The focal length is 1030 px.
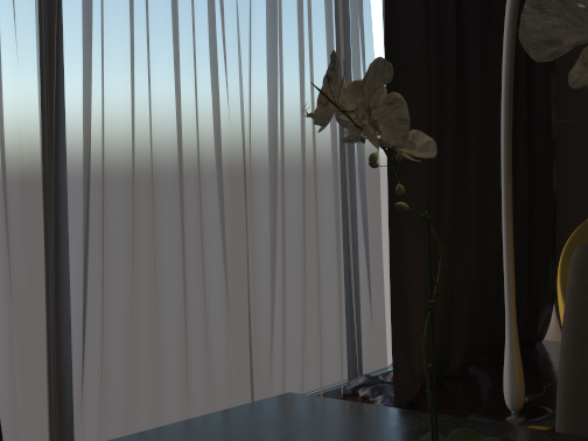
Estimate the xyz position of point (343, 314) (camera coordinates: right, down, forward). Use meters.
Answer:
(0.25, 0.47, 5.16)

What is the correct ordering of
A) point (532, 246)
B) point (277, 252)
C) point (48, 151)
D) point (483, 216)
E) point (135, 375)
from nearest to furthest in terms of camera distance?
point (48, 151), point (135, 375), point (277, 252), point (483, 216), point (532, 246)

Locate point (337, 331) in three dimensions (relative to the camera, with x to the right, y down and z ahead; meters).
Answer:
(0.21, 0.54, 5.05)

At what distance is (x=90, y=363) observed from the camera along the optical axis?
152 inches

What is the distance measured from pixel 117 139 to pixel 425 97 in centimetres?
170

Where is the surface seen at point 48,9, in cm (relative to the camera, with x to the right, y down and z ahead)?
(-87, -75, 366)

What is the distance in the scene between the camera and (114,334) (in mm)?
3944

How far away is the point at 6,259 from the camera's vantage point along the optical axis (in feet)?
11.4

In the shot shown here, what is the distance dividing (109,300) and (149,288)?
0.18m

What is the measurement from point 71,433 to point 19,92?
4.01 ft

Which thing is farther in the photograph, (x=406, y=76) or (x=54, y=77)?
(x=406, y=76)

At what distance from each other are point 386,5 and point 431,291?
424 centimetres

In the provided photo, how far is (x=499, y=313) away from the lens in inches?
231

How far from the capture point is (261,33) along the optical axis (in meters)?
4.62

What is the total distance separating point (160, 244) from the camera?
416cm

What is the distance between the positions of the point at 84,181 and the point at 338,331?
177cm

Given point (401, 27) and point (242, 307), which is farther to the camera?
point (401, 27)

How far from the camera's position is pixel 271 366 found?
4642 mm

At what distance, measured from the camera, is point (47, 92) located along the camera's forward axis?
3.66 m

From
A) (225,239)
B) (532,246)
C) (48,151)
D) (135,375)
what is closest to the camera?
(48,151)

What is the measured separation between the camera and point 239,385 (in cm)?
451

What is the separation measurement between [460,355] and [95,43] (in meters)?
2.74

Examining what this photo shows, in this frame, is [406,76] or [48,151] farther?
[406,76]
